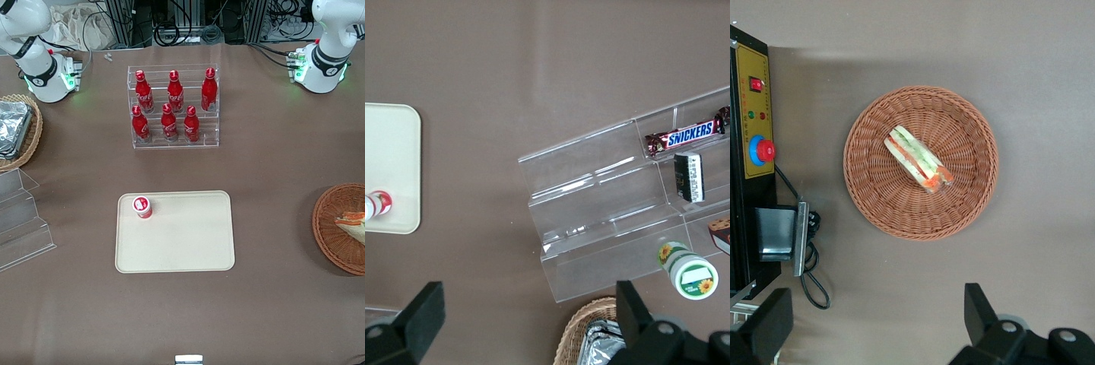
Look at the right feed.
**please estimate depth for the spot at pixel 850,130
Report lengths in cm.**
I'd say 56.0 cm.

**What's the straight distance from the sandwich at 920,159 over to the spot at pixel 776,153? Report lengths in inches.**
~13.1 in

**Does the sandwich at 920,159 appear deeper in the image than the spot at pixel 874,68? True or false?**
False.

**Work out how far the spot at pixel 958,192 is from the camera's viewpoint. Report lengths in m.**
Roughly 0.602 m from the viewpoint.

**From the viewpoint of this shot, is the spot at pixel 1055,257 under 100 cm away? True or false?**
True.

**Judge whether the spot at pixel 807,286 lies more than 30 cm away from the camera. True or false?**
True.

